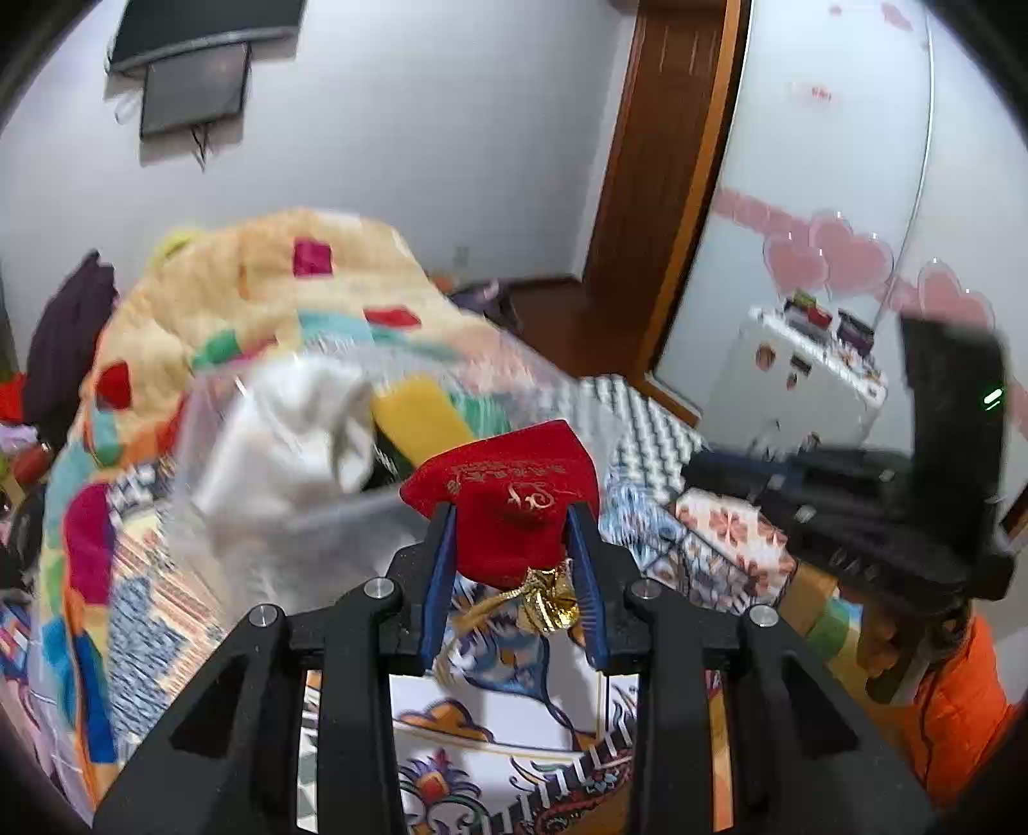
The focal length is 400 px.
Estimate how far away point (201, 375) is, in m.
0.206
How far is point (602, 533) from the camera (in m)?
0.259
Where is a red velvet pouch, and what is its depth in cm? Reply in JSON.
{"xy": [512, 485], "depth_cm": 12.4}
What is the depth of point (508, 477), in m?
0.126
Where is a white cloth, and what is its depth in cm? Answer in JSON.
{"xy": [294, 444], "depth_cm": 14.6}
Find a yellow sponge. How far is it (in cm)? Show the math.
Position in the image: (416, 413)
Edges: (391, 440), (449, 400)
Apparent size = √((449 − 391)² + (440 − 400)²) = 70 px
Actual size ≈ 3.6 cm
Distance = focal length × actual size / apparent size = 400 × 3.6 / 70 = 20.6 cm
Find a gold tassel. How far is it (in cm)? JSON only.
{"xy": [547, 607], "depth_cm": 11.4}
